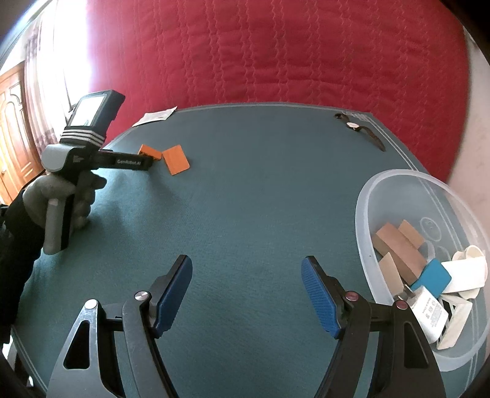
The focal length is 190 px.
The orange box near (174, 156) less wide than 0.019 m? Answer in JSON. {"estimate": false}
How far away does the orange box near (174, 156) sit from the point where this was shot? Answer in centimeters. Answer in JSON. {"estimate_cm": 25.3}
